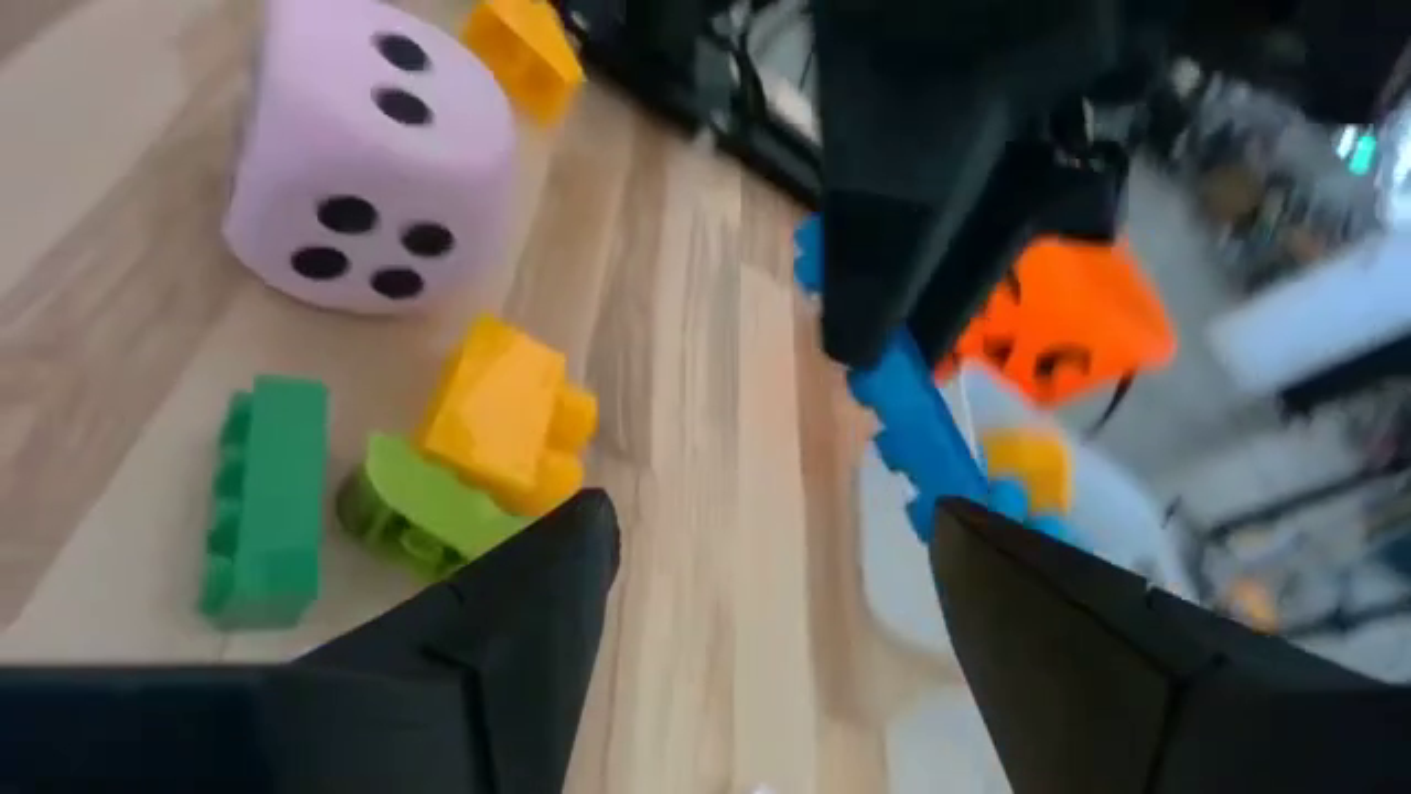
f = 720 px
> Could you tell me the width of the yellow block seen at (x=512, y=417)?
57 millimetres.
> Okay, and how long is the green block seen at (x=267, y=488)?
68 millimetres.
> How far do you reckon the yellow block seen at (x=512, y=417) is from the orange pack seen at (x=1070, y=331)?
345 millimetres.
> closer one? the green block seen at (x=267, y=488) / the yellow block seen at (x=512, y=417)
The green block.
